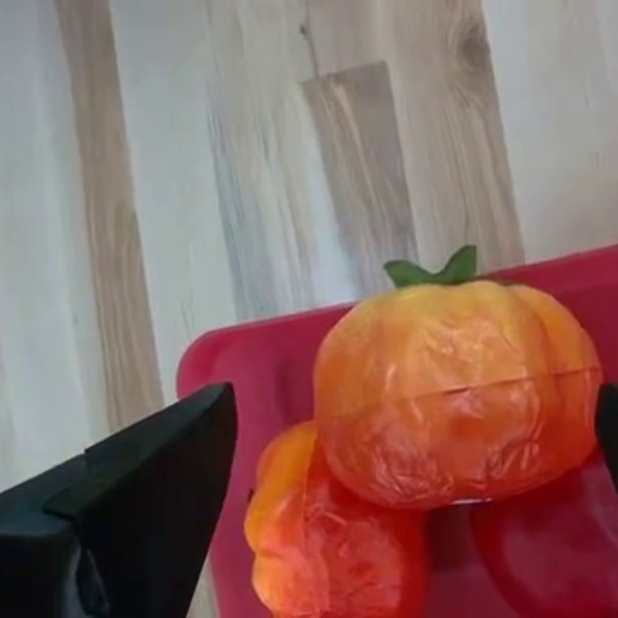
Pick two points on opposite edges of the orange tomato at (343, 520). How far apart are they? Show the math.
Actual size ≈ 5.8 cm
Edges: (246, 520), (424, 520)
Size in pixels = 424 − 246 = 178 px
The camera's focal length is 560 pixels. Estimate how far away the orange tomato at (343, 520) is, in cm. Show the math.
Distance from the camera = focal length × actual size / size in pixels = 560 × 5.8 / 178 = 18.2 cm
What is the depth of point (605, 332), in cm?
22.9
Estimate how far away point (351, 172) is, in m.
0.250
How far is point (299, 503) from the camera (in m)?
0.172
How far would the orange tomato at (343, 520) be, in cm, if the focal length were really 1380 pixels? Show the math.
Distance from the camera = focal length × actual size / size in pixels = 1380 × 5.8 / 178 = 45.0 cm
